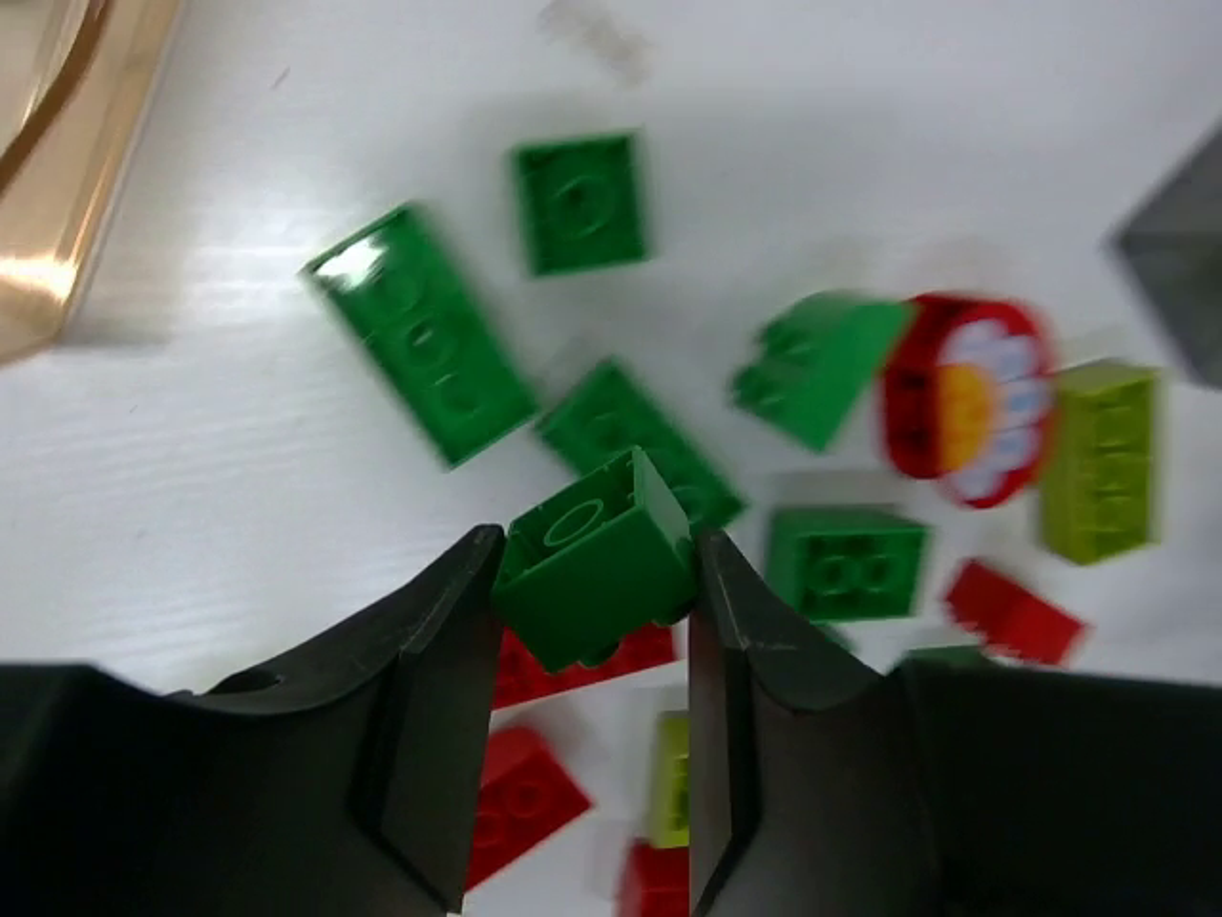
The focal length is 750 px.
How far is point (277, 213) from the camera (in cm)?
18.8
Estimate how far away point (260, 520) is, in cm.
20.9
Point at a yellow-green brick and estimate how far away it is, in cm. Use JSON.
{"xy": [1100, 469], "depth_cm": 24.9}
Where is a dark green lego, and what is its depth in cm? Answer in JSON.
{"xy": [388, 277], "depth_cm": 19.0}
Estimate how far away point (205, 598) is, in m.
0.211
